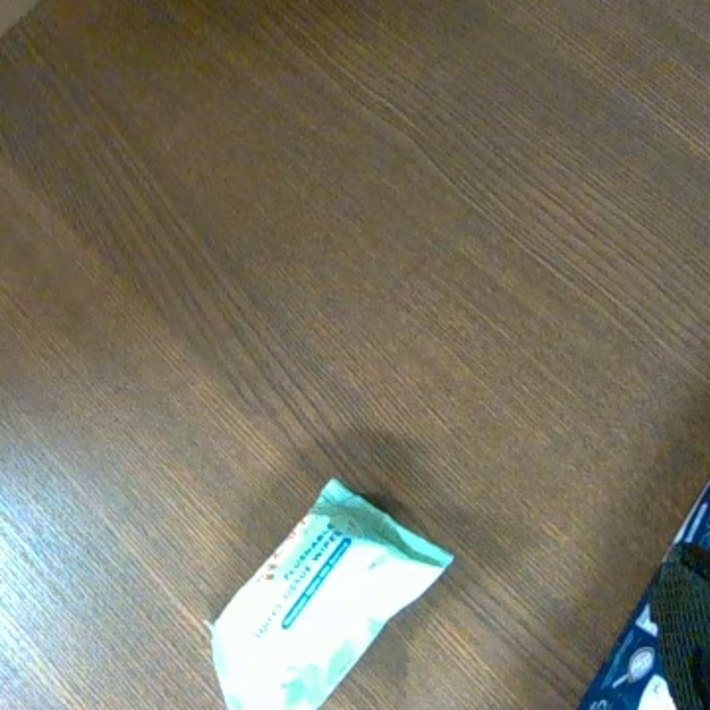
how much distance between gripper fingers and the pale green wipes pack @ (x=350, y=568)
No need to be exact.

about 203mm

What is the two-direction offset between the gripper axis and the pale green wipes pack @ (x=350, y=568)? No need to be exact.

right 3mm, down 141mm

